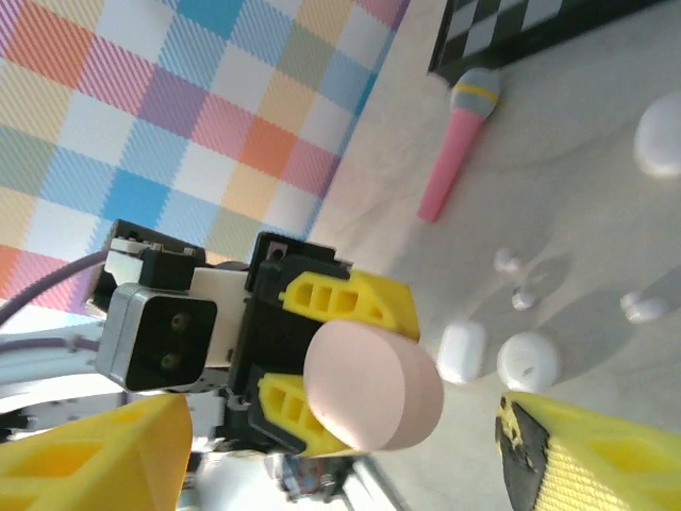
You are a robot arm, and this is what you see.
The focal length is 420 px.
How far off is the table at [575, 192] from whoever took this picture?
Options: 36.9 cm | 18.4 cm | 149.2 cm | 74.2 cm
36.9 cm
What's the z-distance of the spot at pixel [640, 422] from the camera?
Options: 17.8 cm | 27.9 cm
27.9 cm
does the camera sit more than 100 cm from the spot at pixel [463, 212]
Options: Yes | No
No
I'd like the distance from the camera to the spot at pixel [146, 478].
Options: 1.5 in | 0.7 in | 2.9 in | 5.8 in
2.9 in
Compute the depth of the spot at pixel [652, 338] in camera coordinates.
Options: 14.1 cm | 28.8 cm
28.8 cm
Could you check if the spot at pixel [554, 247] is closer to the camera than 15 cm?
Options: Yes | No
No
